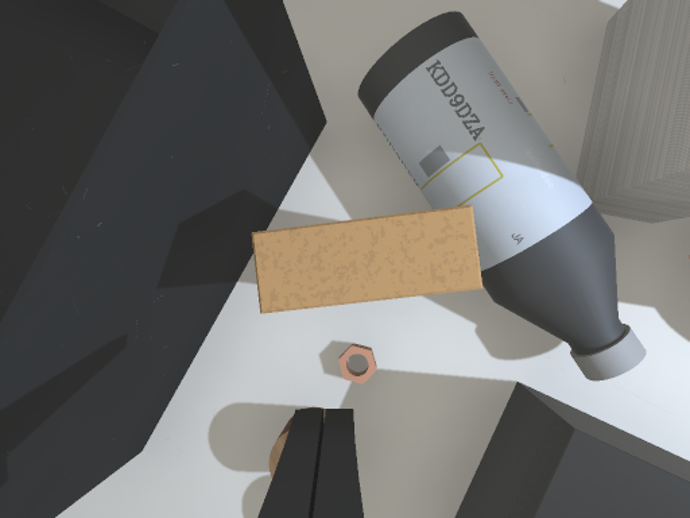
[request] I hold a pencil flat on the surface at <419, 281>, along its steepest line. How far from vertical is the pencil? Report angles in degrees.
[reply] 90°
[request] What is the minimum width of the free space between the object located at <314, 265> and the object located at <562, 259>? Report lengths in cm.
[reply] 0.6 cm
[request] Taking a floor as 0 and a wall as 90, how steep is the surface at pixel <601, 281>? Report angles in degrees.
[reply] 34°
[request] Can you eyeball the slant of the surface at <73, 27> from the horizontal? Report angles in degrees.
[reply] 0°
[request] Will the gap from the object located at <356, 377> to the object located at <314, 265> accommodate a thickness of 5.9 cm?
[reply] no
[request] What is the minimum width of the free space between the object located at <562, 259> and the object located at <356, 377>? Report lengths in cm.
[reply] 7.0 cm
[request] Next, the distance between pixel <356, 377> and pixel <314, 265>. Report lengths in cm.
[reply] 13.7 cm
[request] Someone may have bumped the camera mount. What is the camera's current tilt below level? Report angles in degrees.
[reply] 85°
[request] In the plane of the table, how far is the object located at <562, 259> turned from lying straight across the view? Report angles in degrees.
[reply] 57°
